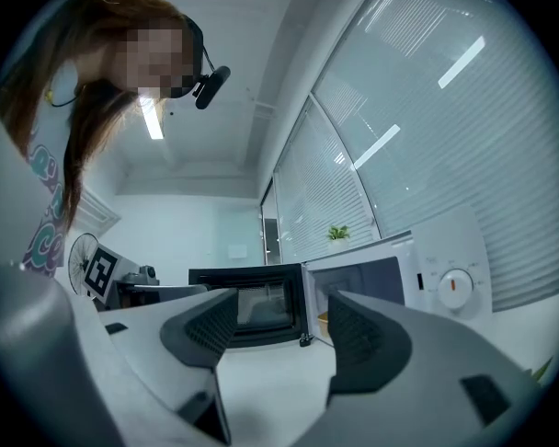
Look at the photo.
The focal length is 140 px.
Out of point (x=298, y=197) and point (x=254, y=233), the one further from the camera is point (x=254, y=233).
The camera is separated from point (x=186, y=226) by 207.7 centimeters.
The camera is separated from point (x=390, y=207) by 43.1 centimeters.
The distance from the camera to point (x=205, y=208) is 228.4 centimeters.
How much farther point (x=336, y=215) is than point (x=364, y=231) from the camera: 18.3 centimeters.
